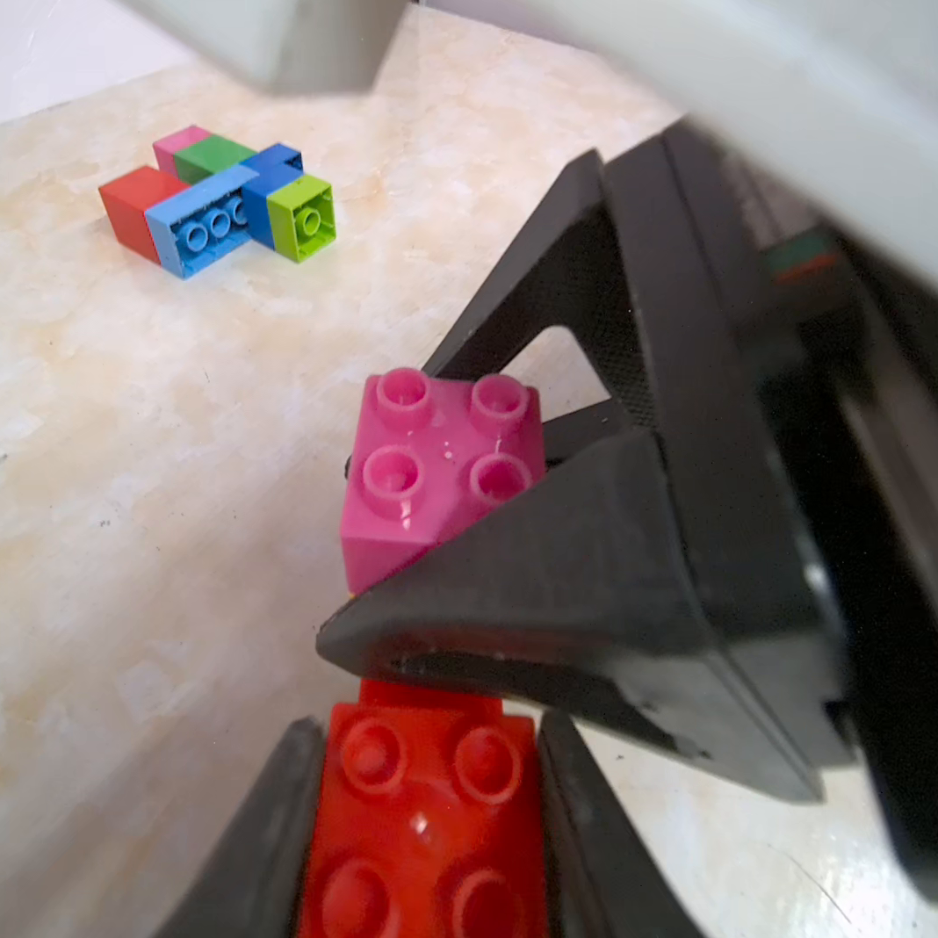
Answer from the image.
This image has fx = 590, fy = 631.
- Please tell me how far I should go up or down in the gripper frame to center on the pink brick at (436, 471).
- In the wrist camera image, the vertical offset of the pink brick at (436, 471) from the gripper's pointing line is 39 millimeters up.
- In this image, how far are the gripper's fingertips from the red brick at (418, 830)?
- Distance from the claw tips to the red brick at (418, 830) is estimated at 15 millimeters.
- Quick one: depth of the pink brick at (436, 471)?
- The camera is separated from the pink brick at (436, 471) by 94 millimeters.
